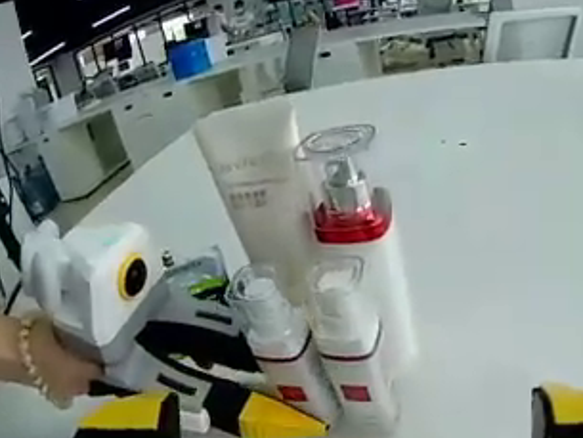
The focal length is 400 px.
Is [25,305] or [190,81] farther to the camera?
[190,81]

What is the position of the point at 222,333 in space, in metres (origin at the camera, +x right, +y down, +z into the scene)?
(-0.045, 0.072, 0.247)

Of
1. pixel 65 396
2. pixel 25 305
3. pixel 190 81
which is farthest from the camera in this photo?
pixel 190 81

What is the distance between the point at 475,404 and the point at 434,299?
0.344 ft

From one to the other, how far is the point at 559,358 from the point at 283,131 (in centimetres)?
22.6

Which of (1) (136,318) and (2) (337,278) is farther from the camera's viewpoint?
(1) (136,318)

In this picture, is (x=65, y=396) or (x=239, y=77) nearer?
(x=65, y=396)

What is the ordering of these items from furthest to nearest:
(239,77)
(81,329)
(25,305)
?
(239,77)
(25,305)
(81,329)

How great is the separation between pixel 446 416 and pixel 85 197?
3.88 meters

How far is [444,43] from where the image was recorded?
3697 millimetres

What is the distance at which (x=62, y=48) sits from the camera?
16.179ft

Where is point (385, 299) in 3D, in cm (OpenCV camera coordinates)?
(5.0, 4.3, 20.9)

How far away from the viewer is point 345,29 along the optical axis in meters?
2.81

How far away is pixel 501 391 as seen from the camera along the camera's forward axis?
211 mm

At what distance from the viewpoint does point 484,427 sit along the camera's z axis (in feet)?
0.64

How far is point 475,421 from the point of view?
20.0 cm

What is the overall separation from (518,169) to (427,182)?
0.12 meters

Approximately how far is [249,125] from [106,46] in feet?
19.77

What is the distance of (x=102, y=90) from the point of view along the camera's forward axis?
4.16 meters

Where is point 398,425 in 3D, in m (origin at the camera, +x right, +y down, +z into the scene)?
(0.062, 0.128, 0.218)

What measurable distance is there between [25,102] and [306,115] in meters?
3.69

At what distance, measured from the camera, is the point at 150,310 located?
0.795 ft

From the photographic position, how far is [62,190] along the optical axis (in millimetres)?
3484
